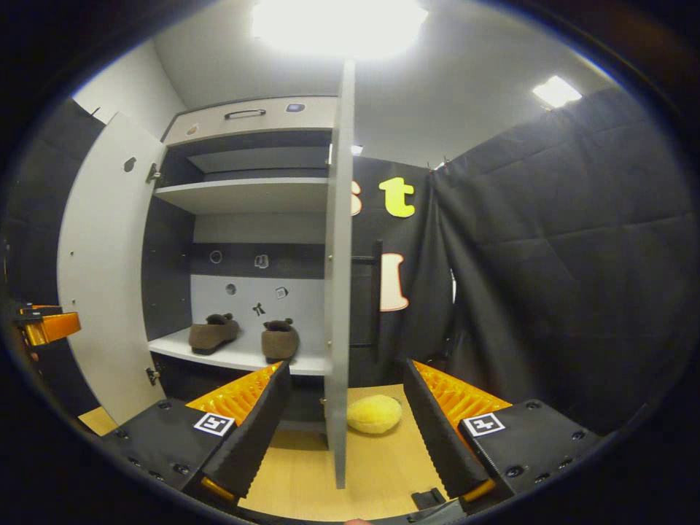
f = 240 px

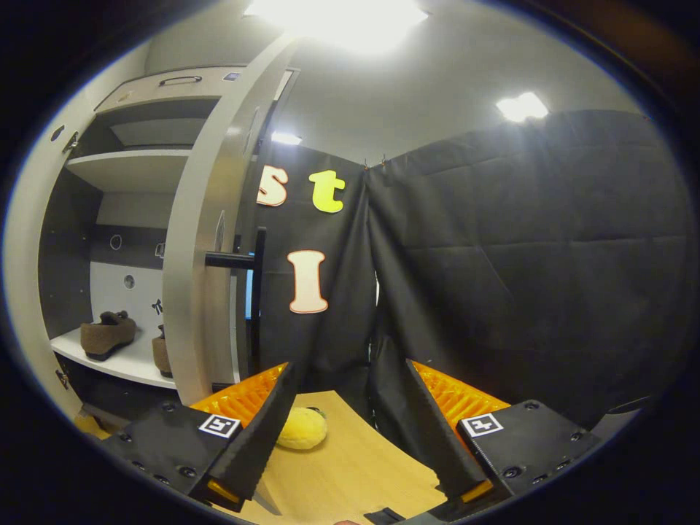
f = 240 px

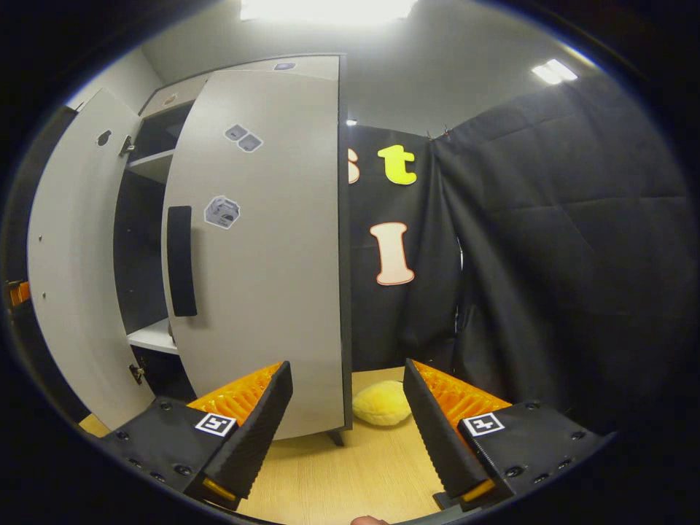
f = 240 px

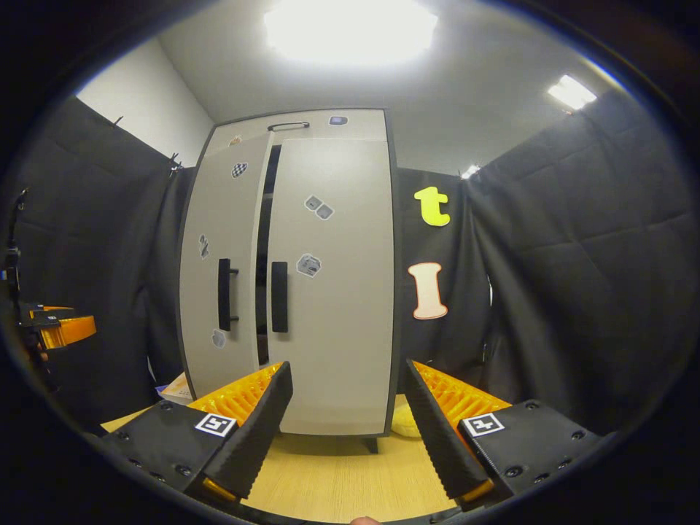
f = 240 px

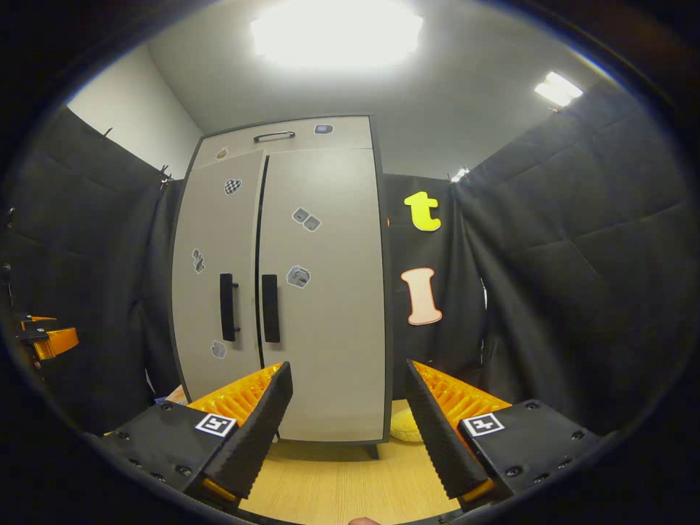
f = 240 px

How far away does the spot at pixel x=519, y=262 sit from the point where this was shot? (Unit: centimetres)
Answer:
82.7 cm
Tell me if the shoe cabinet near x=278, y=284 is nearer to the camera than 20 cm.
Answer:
Nope
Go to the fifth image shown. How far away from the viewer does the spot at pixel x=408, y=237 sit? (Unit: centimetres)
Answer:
127.3 cm
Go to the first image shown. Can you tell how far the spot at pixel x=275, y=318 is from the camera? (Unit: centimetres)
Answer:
74.5 cm
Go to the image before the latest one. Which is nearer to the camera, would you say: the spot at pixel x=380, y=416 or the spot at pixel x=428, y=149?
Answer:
The spot at pixel x=380, y=416
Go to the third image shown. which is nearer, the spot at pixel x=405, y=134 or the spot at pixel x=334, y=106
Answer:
The spot at pixel x=334, y=106
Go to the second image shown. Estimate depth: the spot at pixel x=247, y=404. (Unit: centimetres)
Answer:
8.5 cm
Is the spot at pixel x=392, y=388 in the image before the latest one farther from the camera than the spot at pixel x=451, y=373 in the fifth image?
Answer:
Nope
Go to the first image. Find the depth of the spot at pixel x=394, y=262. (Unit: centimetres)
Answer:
121.7 cm
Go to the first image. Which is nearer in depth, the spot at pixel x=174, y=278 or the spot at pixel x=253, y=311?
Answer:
The spot at pixel x=174, y=278
